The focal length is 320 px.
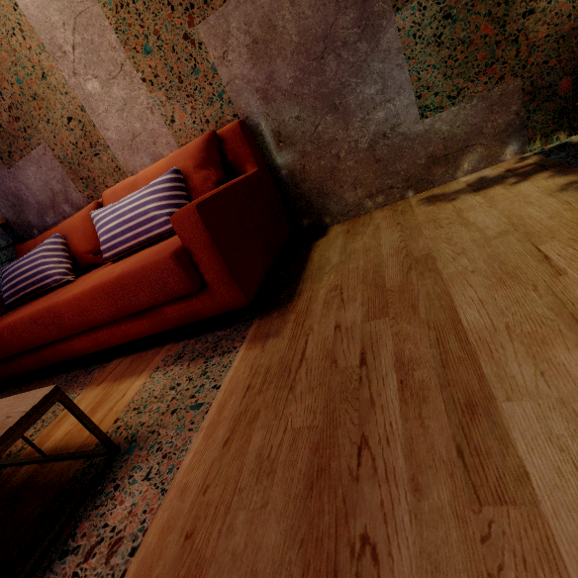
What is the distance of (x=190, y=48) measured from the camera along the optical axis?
6.29ft

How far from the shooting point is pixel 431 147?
1917 millimetres

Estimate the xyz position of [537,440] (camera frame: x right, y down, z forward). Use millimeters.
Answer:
(452, 276, 571)

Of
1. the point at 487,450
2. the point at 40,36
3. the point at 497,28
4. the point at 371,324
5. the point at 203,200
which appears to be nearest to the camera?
the point at 487,450

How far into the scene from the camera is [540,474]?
20.7 inches

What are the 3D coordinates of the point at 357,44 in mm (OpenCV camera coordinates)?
(376, -1338, 1746)

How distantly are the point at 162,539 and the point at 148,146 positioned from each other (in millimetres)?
2331

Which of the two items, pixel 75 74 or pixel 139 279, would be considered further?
pixel 75 74

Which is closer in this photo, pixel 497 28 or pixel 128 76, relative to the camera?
pixel 497 28

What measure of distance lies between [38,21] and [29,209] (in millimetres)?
1420

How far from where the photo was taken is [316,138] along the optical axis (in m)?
2.02

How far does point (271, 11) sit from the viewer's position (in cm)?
175

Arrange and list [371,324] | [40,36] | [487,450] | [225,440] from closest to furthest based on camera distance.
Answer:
[487,450]
[225,440]
[371,324]
[40,36]

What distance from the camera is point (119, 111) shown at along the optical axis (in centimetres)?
219

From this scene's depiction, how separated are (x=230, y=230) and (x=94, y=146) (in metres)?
1.69

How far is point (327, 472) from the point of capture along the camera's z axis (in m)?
0.69

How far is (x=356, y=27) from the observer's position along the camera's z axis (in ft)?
5.62

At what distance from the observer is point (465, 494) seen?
1.80ft

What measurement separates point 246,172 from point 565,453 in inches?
75.8

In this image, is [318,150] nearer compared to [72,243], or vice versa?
[318,150]

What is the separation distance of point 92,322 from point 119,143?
1.42 m

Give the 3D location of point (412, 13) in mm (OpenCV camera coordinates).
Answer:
(631, -1412, 1640)

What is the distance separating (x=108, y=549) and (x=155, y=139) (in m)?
2.29
